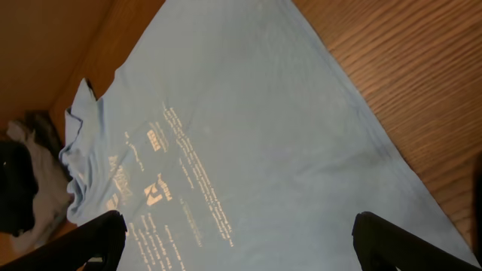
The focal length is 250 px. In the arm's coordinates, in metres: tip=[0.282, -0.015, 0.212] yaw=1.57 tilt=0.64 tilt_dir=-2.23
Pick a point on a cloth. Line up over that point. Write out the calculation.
Cloth: at (230, 145)
Spot straight below the gripper: (335, 155)
Gap right in the picture ≈ -0.148 m
Gap up in the picture ≈ 0.004 m
Picture right, in the arm's axes = (cos(yaw), sin(yaw)) = (cos(1.57), sin(1.57)) = (0.001, 1.000)
Picture up, in the arm's axes = (-sin(yaw), cos(yaw)) = (-1.000, 0.001)
Move = gap right · picture right + gap up · picture up = -0.148 · (0.001, 1.000) + 0.004 · (-1.000, 0.001) = (-0.004, -0.148) m
Target = tip + move = (0.282, -0.015) + (-0.004, -0.148) = (0.278, -0.163) m
Distance to move = √((-0.004)² + (-0.148)²) = 0.148 m
Lined up already (within 0.02 m)? 0.148 ≥ 0.02, so no
